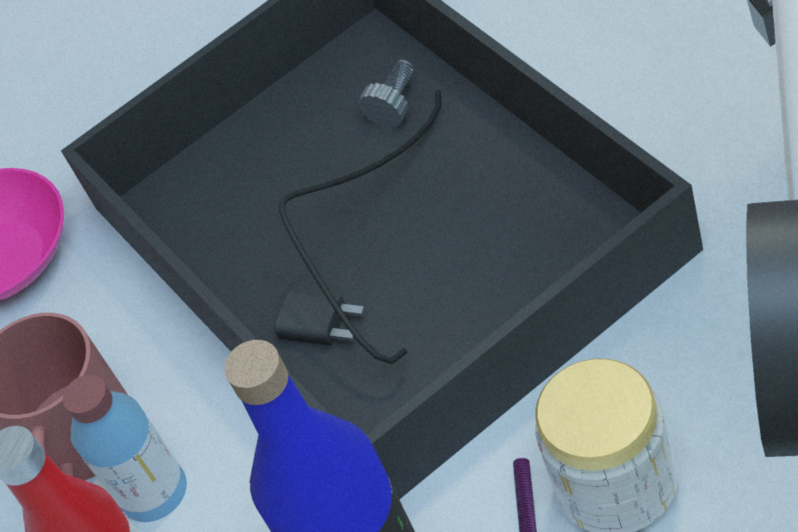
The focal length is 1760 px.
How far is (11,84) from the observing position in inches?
61.49

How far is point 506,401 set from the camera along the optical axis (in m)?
1.223

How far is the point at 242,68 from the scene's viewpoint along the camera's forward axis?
4.744 feet

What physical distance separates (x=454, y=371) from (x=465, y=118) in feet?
0.977

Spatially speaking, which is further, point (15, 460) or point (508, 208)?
point (508, 208)

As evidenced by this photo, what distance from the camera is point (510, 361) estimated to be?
47.15 inches

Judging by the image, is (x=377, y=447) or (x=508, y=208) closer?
(x=377, y=447)

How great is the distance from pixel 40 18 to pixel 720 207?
66.9cm

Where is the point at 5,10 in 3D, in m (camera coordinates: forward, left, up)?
(1.625, 0.363, 0.236)

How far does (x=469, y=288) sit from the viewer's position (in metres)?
1.299

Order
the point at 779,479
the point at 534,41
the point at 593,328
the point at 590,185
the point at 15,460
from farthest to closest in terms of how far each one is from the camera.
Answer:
the point at 534,41 → the point at 590,185 → the point at 593,328 → the point at 779,479 → the point at 15,460

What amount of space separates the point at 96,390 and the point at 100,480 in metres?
0.081

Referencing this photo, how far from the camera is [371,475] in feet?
3.284

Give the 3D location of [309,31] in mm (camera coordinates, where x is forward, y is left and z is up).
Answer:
(1469, 74, 196)

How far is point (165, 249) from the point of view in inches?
51.06

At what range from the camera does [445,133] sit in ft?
4.582

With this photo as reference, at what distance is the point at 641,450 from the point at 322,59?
1.743 ft

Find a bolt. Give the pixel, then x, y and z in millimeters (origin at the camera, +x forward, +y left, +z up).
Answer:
[524, 495], at (1170, -84, -152)
